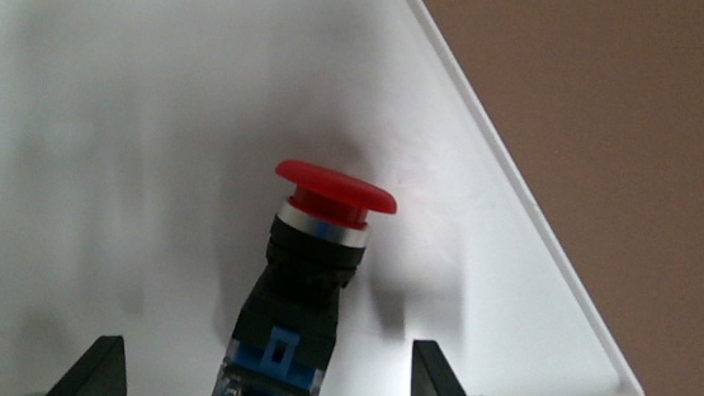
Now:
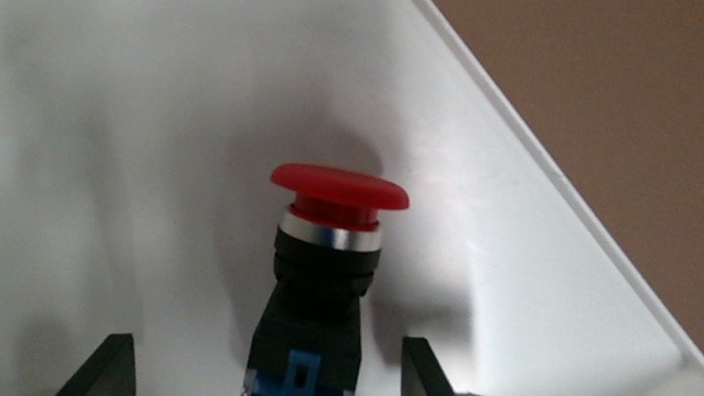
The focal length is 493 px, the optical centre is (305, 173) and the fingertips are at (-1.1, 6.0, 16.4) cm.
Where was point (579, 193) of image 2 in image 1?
[548, 222]
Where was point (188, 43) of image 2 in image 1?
[207, 40]
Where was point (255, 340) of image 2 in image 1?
[243, 313]
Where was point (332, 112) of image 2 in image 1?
[334, 118]
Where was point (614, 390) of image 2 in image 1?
out of view
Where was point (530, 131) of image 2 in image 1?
[513, 161]
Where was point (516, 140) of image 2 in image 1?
[499, 167]
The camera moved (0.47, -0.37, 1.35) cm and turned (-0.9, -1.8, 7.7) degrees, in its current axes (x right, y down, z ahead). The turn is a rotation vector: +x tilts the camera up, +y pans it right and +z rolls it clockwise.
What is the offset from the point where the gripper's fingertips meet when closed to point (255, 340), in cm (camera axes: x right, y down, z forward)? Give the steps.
In image 1: (243, 313)
Lens distortion: small
Without the rotation = (243, 313) rotated by (0.9, 1.8, -7.7) degrees = (277, 310)
Shift in y = 310 - 340 = -30 px
Pixels from centre = 310 - 173 = 137 px
Depth = (focal length * move down - pixels from centre * move ahead) / shift = (493 * (-0.37) - 137 * 1.35) / (-30) = (-182.41 - 184.95) / (-30) = -367.36 / (-30) = 12.2 cm
Right of the camera = (x - centre x) * depth / focal length = (255 - 305) * 12.2 / 493 = -1.2 cm
Down from the camera = (y - centre y) * depth / focal length = (340 - 173) * 12.2 / 493 = 4.1 cm
Offset = (right, down, depth) - fingertips = (-1.2, 4.1, 12.2) - (-1.1, 6.0, 16.4) = (-0.1, -1.9, -4.2) cm
Between the fingers? no
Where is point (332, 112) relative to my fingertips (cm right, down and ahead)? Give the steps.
In image 1: (334, 118)
Lens distortion: small, but there's too little parallax to triangulate reliably
Depth by eye ≈ 15.8 cm
Right of the camera = (x - centre x) * depth / focal length = (332 - 305) * 15.8 / 493 = 0.9 cm
Down from the camera = (y - centre y) * depth / focal length = (112 - 173) * 15.8 / 493 = -2.0 cm
Offset = (right, down, depth) - fingertips = (0.9, -2.0, 15.8) - (-1.1, 6.0, 16.4) = (2.0, -8.0, -0.6) cm
Between the fingers? no
